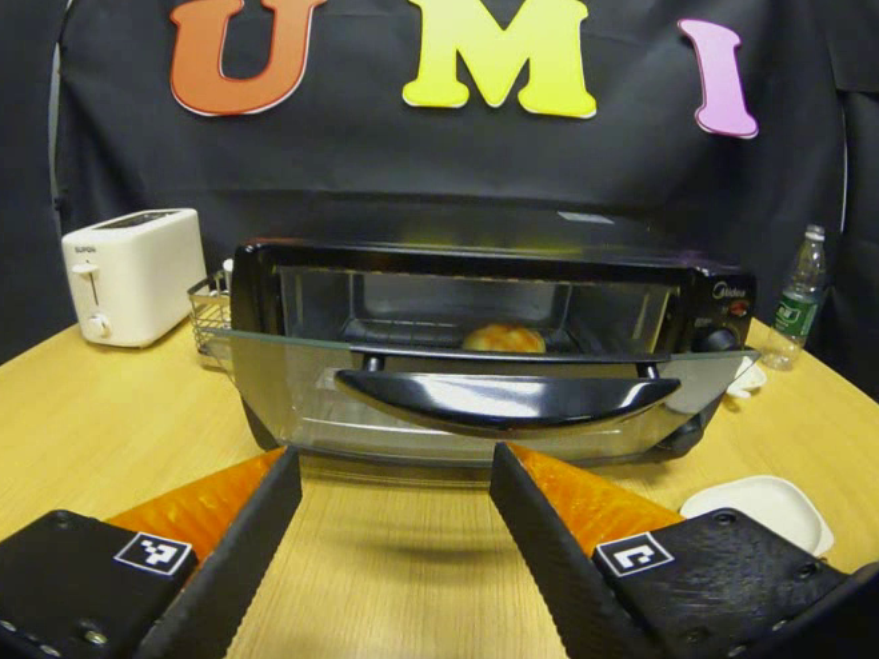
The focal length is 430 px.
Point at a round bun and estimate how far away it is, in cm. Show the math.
Location: (500, 335)
Edges: (468, 335), (543, 340)
Apparent size = sqrt((543 - 468)**2 + (340 - 335)**2) = 75 px
Real size ~ 5.9 cm
Distance from the camera = focal length * real size / apparent size = 430 * 5.9 / 75 = 33.8 cm
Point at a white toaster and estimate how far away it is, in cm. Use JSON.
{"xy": [134, 255], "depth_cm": 40.6}
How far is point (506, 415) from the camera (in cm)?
13.2
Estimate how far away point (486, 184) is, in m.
0.67
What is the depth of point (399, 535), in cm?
22.0
